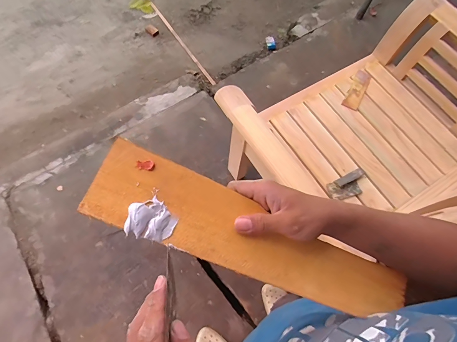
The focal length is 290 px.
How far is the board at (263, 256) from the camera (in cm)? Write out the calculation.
Edges: (97, 173), (392, 310)
Actual span ≈ 35.1 cm
Span in the image = √((392 − 97)² + (310 − 173)²) = 325 px
Depth = focal length × actual span / span in the image = 290 × 35.1 / 325 = 31.3 cm
